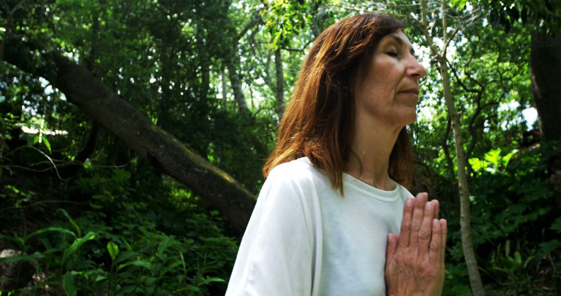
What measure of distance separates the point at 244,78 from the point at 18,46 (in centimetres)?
510

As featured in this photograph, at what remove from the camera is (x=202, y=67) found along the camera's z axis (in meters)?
10.5

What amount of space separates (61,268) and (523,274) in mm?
5002

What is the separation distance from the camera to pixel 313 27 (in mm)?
10297

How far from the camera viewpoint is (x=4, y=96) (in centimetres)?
854

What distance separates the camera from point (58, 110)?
9.30m

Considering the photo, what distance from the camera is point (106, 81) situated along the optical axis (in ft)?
30.2

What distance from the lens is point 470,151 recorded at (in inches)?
304

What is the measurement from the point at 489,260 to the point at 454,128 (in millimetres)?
2928

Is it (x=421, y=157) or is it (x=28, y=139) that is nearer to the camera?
(x=28, y=139)

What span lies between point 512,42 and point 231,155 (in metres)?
5.30

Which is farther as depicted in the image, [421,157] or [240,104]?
[240,104]

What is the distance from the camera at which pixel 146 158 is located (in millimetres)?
8031

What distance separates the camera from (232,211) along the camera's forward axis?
779 centimetres

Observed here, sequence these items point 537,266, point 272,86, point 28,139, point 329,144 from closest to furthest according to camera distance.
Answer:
point 329,144 → point 28,139 → point 537,266 → point 272,86

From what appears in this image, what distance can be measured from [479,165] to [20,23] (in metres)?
6.87

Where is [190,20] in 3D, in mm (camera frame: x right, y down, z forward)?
(-1651, -2350, 10672)

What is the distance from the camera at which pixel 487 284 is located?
6949 millimetres

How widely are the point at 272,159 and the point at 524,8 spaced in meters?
3.87

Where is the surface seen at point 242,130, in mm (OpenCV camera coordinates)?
(-724, -345, 11133)

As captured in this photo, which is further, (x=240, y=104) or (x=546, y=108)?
(x=240, y=104)

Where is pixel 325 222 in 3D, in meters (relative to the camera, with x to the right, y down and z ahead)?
(0.11, 0.18, 1.42)

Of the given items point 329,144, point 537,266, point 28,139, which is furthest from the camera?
point 537,266
